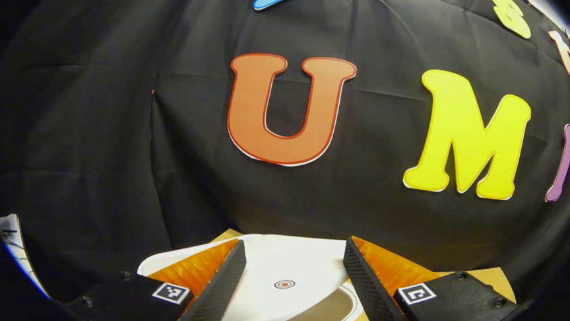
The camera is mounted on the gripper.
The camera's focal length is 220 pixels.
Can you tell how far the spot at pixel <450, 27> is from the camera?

I'd estimate 287 millimeters.

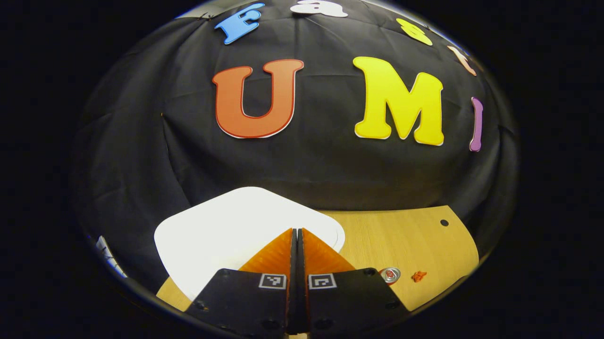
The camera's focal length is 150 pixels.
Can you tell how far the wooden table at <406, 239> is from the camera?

I'd estimate 363 millimeters.

